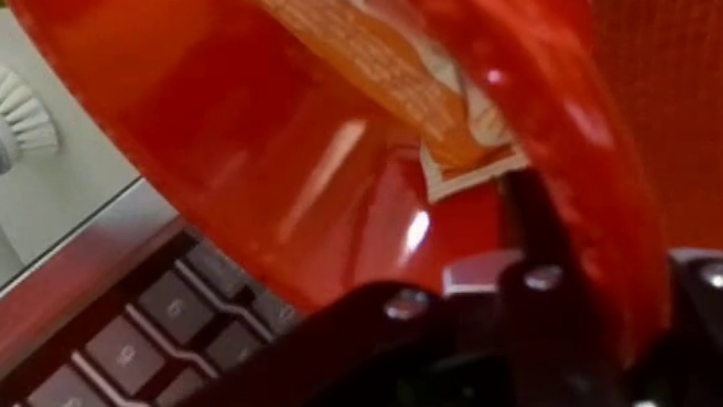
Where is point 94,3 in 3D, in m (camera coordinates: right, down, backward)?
(-0.055, -0.041, -0.202)

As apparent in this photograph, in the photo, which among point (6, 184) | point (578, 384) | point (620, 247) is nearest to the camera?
point (578, 384)

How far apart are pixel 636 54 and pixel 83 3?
152 millimetres

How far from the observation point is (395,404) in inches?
4.69

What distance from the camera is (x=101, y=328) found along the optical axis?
23.6 centimetres

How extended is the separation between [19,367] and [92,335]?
17mm

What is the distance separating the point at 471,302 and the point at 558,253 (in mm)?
14

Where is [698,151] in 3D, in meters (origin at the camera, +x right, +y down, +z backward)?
(0.096, -0.015, -0.280)

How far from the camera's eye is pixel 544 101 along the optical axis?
0.111 m

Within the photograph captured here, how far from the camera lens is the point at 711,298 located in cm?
12.4

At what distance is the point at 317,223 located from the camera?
22.5 cm

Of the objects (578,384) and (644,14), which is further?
(644,14)

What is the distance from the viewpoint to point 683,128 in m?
0.278

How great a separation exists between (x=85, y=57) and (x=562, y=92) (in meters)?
0.127

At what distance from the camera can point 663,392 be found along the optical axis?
0.129 metres

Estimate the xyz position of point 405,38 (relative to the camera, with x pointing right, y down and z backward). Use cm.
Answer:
(0.8, -3.1, -18.4)

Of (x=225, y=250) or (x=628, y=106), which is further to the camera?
(x=628, y=106)

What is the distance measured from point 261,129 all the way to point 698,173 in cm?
13.5

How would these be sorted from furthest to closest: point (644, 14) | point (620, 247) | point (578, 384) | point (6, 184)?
point (6, 184) → point (644, 14) → point (620, 247) → point (578, 384)

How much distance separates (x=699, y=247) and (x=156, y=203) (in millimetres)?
165

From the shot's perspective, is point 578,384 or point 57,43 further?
point 57,43

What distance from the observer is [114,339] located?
236 millimetres

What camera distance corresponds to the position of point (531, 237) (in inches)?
5.77
